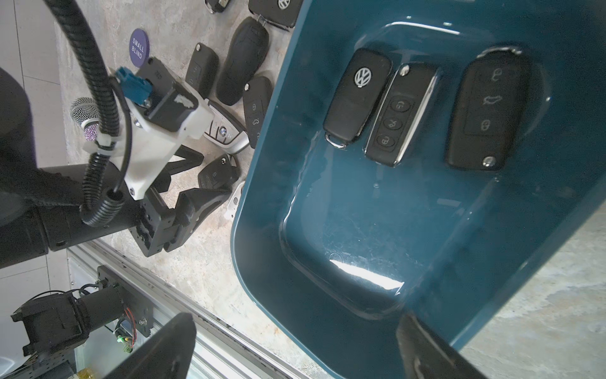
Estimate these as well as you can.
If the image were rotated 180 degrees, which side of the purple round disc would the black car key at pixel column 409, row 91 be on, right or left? Left.
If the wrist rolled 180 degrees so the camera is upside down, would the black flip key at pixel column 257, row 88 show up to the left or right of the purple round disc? Left.
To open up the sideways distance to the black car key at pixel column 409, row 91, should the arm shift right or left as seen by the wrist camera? Left.
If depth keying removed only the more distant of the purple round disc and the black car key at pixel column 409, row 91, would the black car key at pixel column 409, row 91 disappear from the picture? No.
